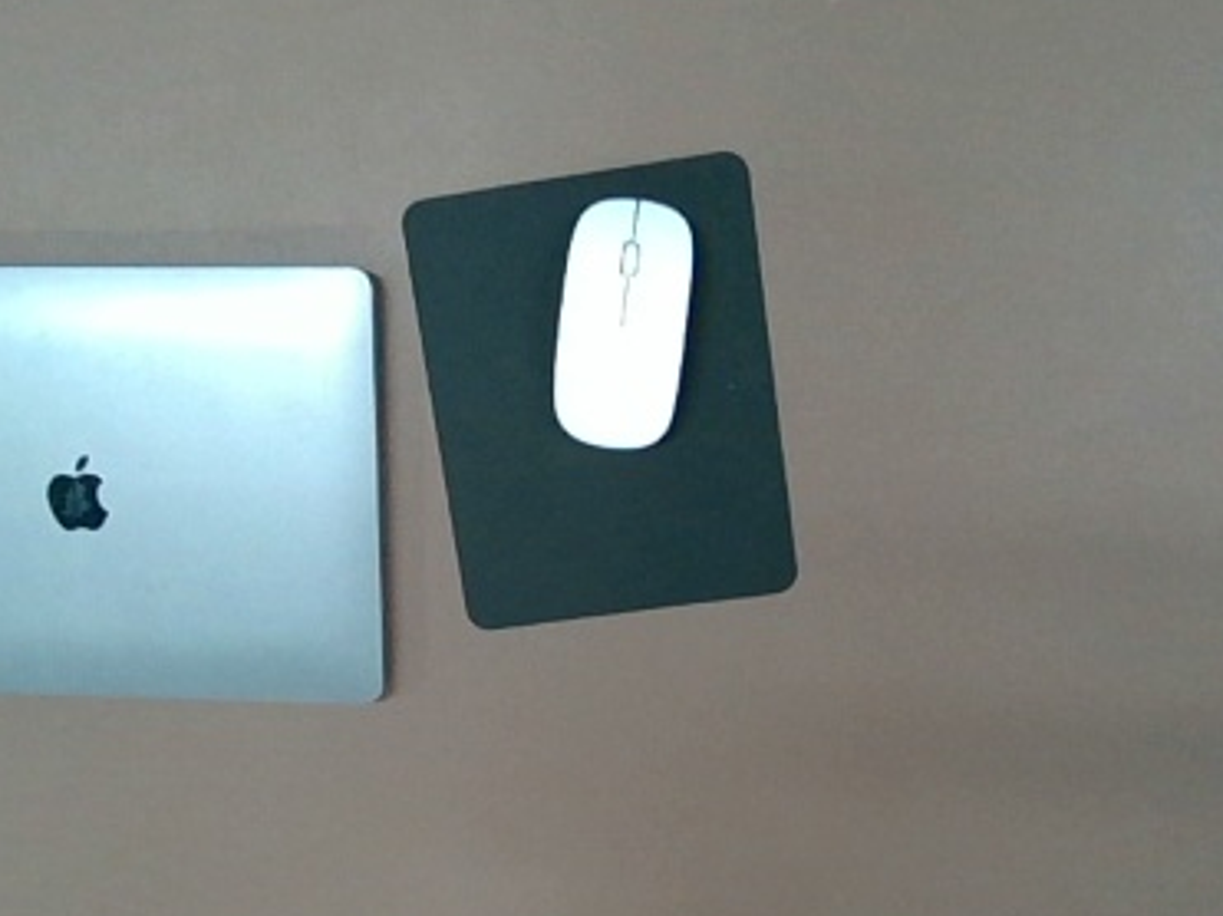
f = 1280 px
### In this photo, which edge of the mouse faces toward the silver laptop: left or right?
left

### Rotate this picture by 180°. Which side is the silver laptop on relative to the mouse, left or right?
right

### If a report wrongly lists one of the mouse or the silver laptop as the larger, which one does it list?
the mouse

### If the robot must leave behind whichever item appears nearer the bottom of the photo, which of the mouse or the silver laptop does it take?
the mouse

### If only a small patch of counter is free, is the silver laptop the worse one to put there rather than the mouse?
yes

